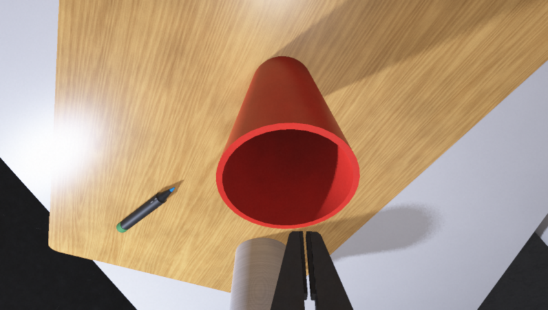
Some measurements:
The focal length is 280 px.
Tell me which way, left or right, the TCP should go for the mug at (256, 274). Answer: Left.
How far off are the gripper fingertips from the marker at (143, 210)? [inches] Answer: 9.7 inches.
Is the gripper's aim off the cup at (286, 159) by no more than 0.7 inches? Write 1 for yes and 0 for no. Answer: 0
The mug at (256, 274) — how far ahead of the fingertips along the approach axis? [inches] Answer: 3.8 inches.
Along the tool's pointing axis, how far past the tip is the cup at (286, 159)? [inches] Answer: 3.4 inches.
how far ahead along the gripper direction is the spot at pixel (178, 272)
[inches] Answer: 5.5 inches.
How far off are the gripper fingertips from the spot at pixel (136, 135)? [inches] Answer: 8.2 inches.
